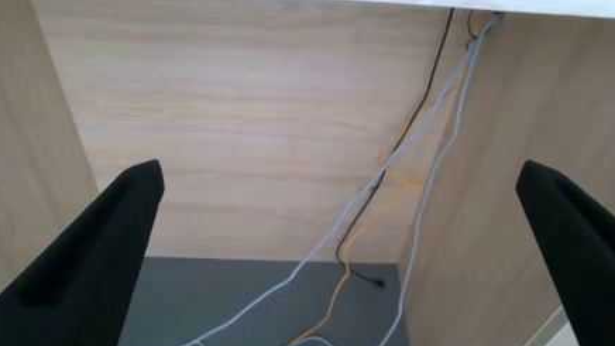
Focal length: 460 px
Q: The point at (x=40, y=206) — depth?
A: about 80.5 cm
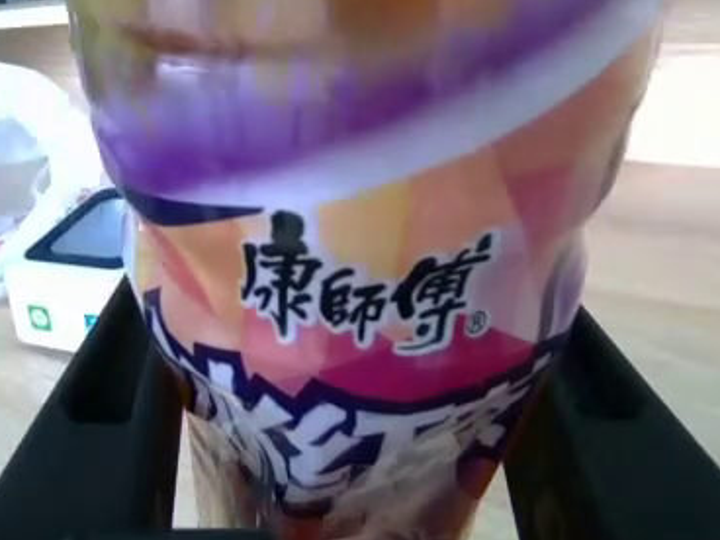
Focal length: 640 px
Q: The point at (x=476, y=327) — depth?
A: about 7.3 cm
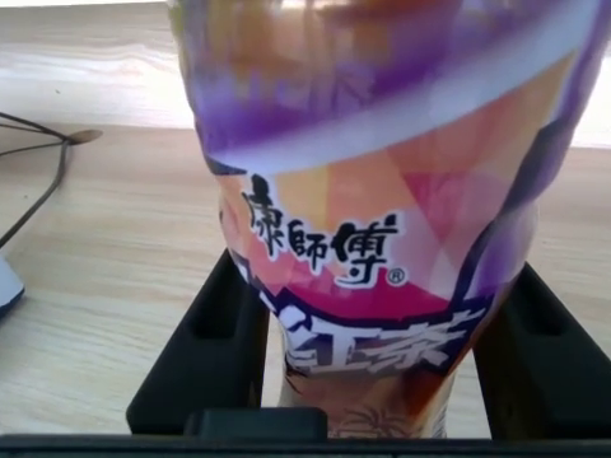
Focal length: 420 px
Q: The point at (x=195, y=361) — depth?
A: about 7.6 cm
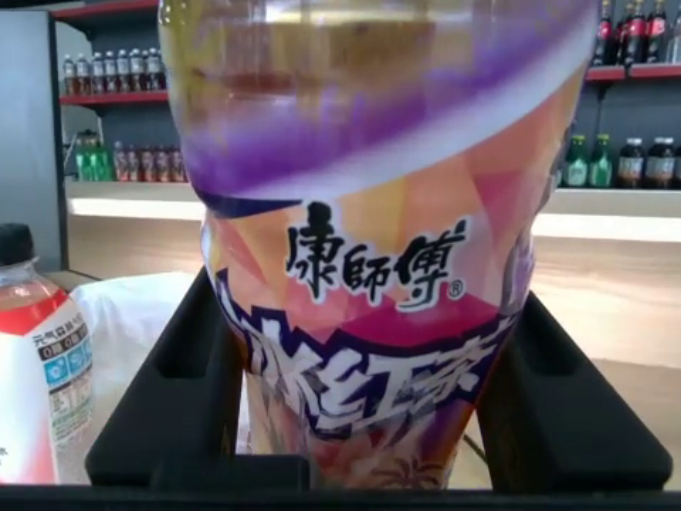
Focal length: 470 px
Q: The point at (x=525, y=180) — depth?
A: about 6.5 cm
